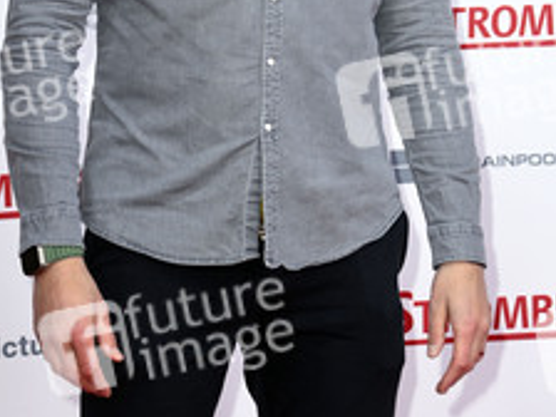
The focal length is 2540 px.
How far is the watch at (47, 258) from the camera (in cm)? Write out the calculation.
Opposite edges: (23, 272), (82, 246)
Real size ≈ 8.9 cm
Size in the image = √((82 - 23)² + (272 - 246)²) = 64 px
Distance from the camera = focal length · real size / size in the image = 2540 · 8.9 / 64 = 353.2 cm
